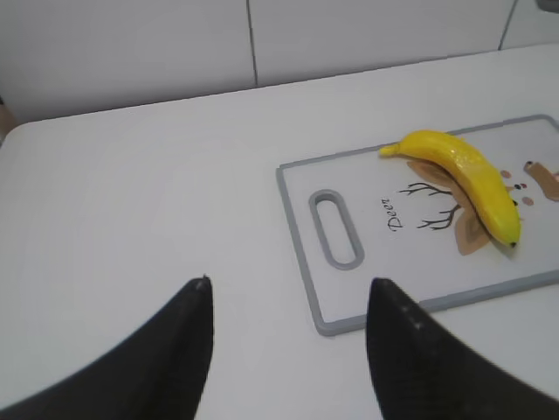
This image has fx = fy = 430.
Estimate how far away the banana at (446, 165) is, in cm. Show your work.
Actual size ~ 15.9 cm
Edge pixels: (406, 136), (519, 218)
Size in pixels = sqrt((519 - 406)**2 + (218 - 136)**2) = 140 px
Distance = focal length * actual size / size in pixels = 430 * 15.9 / 140 = 48.8 cm
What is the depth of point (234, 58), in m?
0.66
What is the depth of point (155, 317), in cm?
9.4
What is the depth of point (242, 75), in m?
0.68
